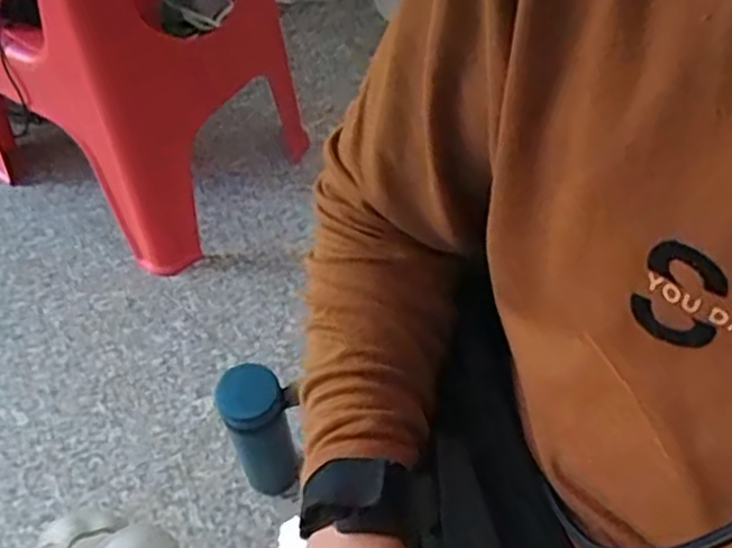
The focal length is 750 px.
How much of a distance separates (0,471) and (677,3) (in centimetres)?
93.9

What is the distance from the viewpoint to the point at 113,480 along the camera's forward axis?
0.906 meters

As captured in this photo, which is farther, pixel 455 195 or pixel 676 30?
pixel 455 195

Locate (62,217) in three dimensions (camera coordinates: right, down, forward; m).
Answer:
(-0.461, -0.086, 1.139)

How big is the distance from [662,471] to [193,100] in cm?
90.3

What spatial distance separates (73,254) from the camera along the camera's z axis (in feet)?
3.605

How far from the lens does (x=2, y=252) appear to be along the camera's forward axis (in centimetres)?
110.6

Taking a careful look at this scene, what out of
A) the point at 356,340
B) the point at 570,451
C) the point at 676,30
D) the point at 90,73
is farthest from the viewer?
the point at 90,73

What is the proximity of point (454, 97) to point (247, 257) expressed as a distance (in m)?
0.825

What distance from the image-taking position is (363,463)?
33.2 centimetres

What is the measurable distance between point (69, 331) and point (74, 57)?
367 millimetres

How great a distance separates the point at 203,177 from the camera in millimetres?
1154

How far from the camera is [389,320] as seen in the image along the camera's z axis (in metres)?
0.371

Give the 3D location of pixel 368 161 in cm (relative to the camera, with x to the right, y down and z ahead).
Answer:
(0.1, -5.4, 36.0)

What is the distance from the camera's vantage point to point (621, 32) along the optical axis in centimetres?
22.3

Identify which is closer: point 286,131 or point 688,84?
point 688,84

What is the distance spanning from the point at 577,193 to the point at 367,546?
0.569 ft

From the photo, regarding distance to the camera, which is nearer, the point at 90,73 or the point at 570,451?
the point at 570,451

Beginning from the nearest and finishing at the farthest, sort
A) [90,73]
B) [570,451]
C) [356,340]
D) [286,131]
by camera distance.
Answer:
[570,451]
[356,340]
[90,73]
[286,131]

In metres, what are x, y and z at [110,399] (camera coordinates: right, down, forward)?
(-0.329, 0.161, 0.968)

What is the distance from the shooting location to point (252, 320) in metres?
1.031

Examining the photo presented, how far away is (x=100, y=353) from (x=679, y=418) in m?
0.873

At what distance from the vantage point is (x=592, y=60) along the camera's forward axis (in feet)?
0.760
